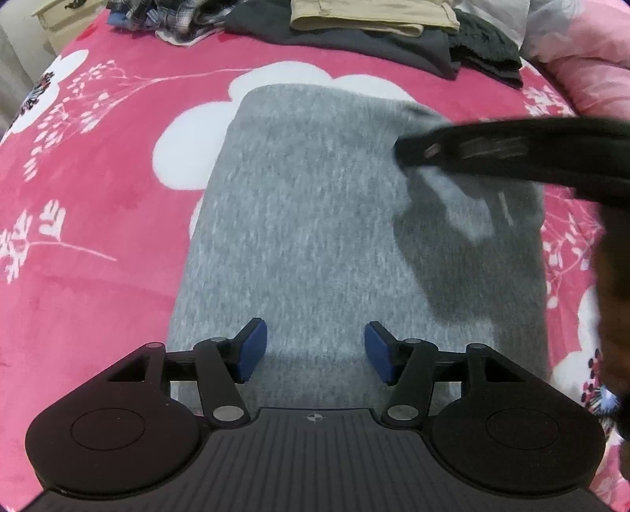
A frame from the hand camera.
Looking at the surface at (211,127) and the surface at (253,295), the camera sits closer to the surface at (253,295).
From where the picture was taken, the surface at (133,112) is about 230 mm away.
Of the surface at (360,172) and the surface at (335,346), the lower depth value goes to the surface at (335,346).
